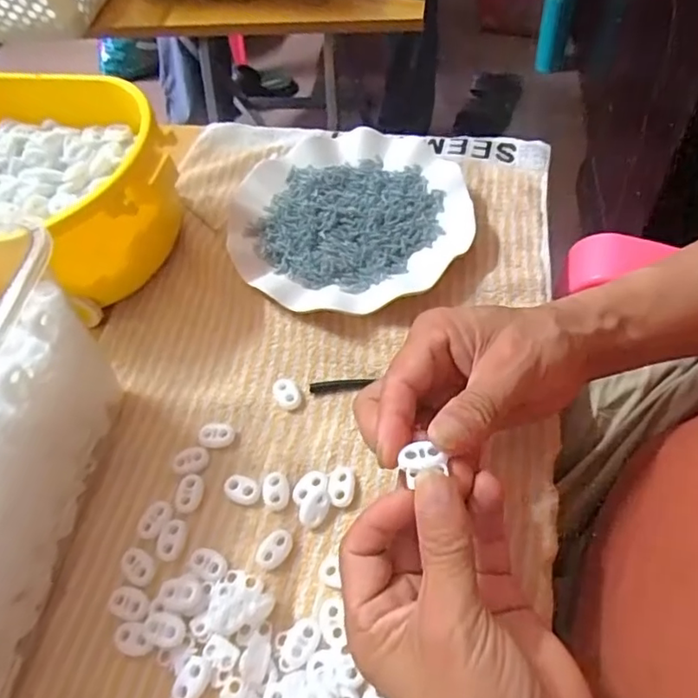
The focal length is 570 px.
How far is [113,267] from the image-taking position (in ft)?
1.347

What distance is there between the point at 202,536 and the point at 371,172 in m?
0.299

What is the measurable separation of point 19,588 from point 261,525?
125mm

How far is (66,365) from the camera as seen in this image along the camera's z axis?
1.038 feet

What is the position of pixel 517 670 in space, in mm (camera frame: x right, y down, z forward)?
(63, 118, 212)

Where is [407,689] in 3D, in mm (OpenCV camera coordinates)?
(23, 133, 227)

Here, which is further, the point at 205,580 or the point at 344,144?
the point at 344,144

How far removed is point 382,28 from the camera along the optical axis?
652 millimetres

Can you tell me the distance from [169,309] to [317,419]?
0.158 m

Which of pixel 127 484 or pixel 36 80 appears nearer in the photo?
pixel 127 484

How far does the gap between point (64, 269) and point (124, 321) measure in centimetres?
5.8

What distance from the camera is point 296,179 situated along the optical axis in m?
0.465

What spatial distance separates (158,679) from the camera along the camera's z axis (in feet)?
1.021

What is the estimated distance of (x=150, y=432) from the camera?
38.6 centimetres

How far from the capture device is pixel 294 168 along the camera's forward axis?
1.555 ft

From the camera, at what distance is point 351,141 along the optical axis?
0.479 metres

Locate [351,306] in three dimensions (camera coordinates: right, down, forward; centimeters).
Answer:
(0.2, -3.0, 39.0)

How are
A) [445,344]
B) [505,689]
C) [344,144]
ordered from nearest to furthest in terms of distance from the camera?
[505,689] → [445,344] → [344,144]

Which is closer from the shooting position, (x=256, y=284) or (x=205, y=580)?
(x=205, y=580)

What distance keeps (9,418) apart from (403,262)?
0.850ft

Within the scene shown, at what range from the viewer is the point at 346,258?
0.416m

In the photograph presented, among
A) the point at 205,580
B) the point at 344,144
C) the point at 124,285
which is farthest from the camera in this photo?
the point at 344,144

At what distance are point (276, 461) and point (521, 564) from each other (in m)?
0.153
